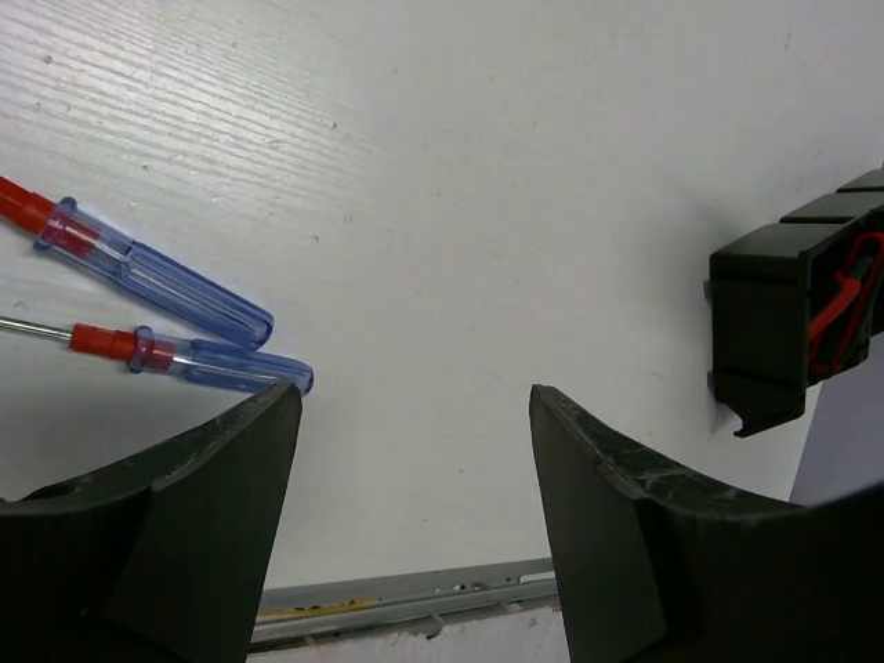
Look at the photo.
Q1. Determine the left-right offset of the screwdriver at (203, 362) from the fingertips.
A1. left: 3.7 in

